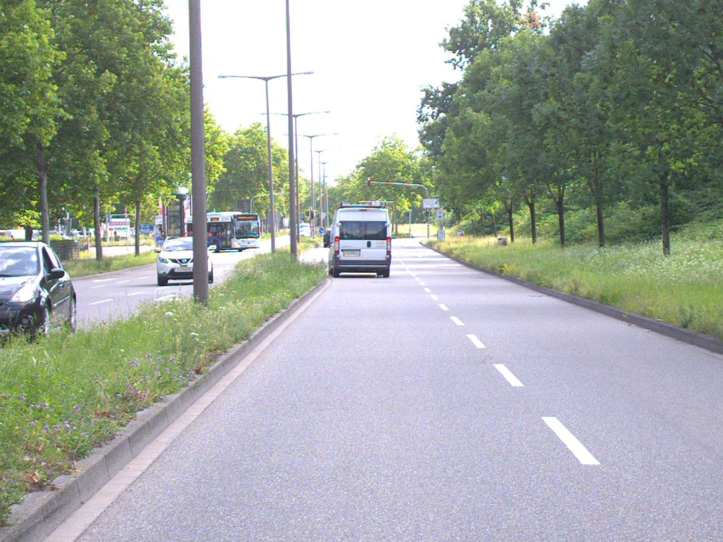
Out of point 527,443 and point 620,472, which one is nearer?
point 620,472

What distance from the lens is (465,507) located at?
9.89 meters

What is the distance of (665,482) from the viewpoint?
10.9m

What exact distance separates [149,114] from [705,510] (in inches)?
2782

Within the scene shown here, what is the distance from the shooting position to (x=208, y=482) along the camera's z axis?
35.7 feet

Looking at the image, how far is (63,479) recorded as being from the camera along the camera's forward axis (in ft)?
29.7

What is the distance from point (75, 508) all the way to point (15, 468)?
0.47 metres

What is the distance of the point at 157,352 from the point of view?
1627 cm

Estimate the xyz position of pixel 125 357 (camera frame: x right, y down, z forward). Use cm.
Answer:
(-203, 74, 1510)

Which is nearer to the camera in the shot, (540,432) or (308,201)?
(540,432)

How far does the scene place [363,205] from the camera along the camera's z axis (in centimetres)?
6398

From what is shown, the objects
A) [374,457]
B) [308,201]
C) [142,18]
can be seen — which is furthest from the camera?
[142,18]

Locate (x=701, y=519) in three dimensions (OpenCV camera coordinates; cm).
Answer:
(186, 136, 959)

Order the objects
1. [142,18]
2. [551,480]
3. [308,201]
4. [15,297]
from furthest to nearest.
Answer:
[142,18]
[308,201]
[15,297]
[551,480]

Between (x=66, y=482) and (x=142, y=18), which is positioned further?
(x=142, y=18)

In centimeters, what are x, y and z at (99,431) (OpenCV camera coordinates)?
(-170, 104, 1144)

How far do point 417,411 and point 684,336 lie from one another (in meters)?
12.1

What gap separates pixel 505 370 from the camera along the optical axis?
65.2 feet

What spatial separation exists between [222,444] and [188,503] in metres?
3.00

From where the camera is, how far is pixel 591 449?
12427 millimetres

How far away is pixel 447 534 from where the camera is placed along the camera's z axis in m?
9.04

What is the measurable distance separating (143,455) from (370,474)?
1.59 m

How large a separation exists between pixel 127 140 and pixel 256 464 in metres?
68.5
